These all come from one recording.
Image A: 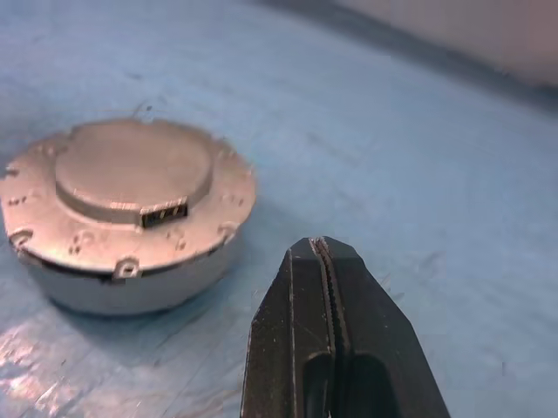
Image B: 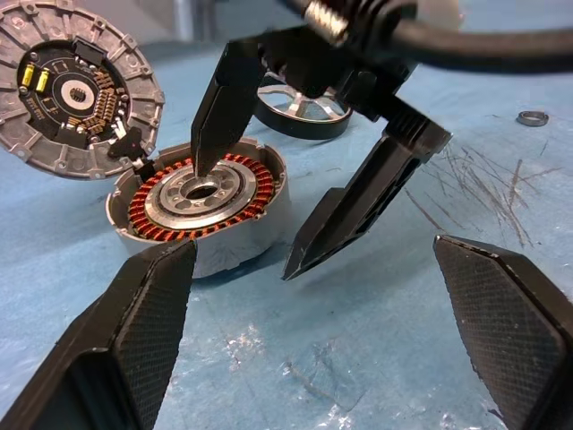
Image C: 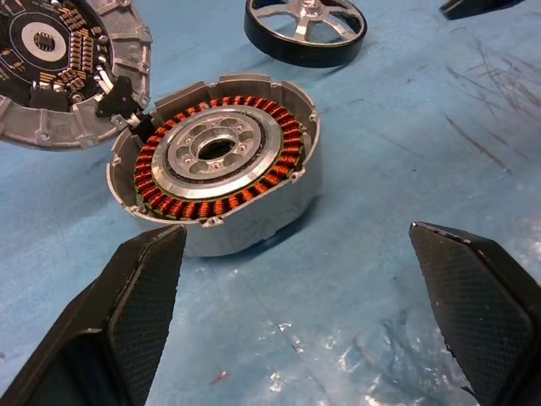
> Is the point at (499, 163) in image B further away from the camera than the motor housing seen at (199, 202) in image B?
Yes
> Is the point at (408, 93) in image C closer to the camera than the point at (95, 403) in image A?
No
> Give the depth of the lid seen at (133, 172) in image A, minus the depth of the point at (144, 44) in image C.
-3.9 centimetres
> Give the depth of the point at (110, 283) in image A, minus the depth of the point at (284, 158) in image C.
-2.9 centimetres
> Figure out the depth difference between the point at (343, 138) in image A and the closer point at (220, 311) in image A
11.4 centimetres
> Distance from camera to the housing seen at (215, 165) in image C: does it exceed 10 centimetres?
Yes
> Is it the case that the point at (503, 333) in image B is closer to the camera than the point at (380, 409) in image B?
Yes
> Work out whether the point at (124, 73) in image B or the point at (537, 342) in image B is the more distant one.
The point at (124, 73) in image B
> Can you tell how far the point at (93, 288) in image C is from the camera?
6.8 centimetres
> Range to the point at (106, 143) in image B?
19.7 centimetres
